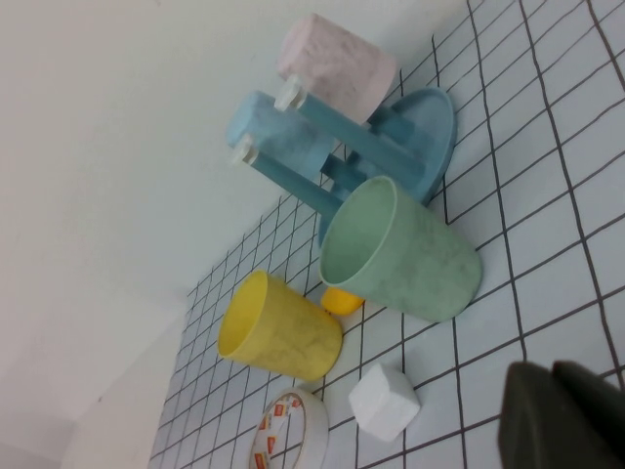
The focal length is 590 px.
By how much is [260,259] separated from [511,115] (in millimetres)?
357

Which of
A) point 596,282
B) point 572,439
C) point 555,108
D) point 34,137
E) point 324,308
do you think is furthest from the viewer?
point 34,137

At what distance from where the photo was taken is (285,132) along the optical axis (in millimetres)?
469

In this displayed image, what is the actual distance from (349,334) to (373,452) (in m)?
0.10

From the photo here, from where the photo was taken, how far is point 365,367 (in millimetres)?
414

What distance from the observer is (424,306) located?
0.35m

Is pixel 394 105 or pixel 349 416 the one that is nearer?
pixel 349 416

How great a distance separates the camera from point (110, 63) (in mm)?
643

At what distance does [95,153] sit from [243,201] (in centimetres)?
19.5

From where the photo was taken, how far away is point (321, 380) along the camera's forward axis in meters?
0.46

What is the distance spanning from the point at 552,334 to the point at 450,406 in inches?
2.79

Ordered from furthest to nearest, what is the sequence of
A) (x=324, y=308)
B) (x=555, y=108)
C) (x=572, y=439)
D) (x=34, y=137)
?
(x=34, y=137) → (x=324, y=308) → (x=555, y=108) → (x=572, y=439)

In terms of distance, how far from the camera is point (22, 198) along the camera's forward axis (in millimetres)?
823

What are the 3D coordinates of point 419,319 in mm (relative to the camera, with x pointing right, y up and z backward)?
(76, -51, -389)

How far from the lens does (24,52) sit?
0.65 metres

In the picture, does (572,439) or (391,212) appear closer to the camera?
(572,439)

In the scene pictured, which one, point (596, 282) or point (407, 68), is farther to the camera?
point (407, 68)

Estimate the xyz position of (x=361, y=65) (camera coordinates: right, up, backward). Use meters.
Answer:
(0.044, 0.137, -0.460)

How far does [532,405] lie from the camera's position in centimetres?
9.5

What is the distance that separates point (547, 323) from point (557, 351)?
0.64 inches

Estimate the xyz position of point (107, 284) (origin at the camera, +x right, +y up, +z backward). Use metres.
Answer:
(-0.317, -0.069, -0.955)

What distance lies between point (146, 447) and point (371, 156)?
55.5cm

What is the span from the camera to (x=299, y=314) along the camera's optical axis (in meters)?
0.44
